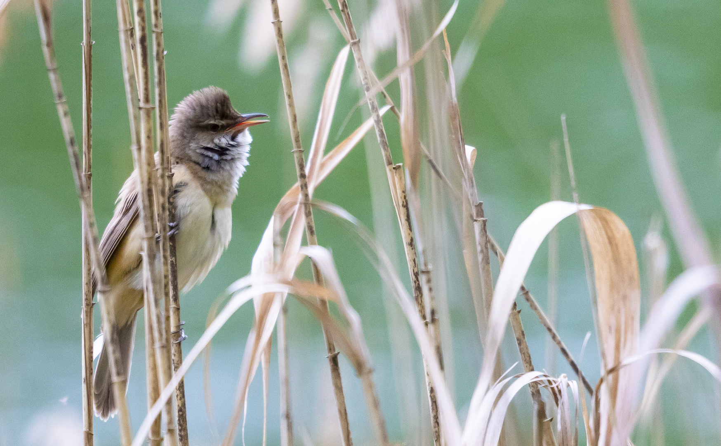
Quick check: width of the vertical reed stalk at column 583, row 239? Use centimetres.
0.4 centimetres
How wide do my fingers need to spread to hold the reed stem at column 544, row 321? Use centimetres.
0.5 centimetres
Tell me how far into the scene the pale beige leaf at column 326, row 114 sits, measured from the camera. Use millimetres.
592 millimetres
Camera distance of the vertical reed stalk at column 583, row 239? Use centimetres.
58.7 centimetres
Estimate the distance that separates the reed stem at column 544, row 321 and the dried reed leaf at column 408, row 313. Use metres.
0.134 metres
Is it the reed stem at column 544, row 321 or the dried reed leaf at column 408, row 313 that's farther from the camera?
The reed stem
